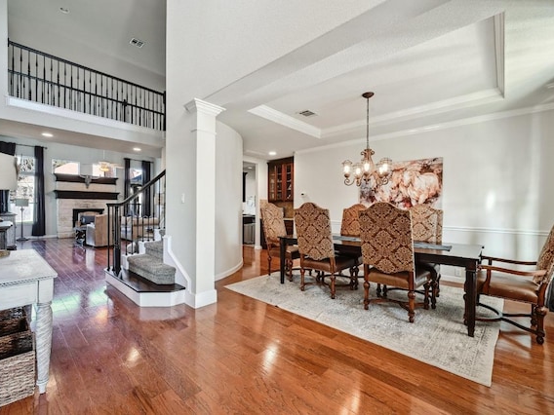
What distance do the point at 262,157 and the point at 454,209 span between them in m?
4.48

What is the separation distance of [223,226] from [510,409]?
148 inches

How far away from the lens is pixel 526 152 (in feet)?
12.9

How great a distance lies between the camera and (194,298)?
3066 millimetres

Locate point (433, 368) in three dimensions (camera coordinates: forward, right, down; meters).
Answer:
(2.00, 1.16, 1.20)

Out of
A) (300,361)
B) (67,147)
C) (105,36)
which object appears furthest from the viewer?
(67,147)

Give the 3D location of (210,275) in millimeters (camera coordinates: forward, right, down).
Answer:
(3224, -830, 837)

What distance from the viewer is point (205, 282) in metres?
3.16

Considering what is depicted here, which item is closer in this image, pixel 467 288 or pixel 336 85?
pixel 467 288

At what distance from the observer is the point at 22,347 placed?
67.4 inches

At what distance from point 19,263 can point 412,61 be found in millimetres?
4015

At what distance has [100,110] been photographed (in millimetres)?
6248

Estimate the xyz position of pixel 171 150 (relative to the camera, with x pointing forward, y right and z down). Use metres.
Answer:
(3.52, -1.44, -0.77)

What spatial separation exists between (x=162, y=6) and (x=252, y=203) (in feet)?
20.0

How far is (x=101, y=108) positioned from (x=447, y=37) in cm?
633

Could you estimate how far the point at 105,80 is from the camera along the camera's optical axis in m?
6.61

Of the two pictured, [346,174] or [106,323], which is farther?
[346,174]

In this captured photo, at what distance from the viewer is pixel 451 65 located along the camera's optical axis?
3001mm

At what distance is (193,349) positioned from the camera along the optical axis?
2185 millimetres

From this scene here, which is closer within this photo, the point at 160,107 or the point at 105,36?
the point at 105,36

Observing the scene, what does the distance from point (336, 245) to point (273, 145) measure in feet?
10.4

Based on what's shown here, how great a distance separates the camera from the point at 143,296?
3052 mm

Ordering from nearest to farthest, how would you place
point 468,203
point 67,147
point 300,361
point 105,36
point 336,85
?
point 300,361
point 336,85
point 468,203
point 105,36
point 67,147
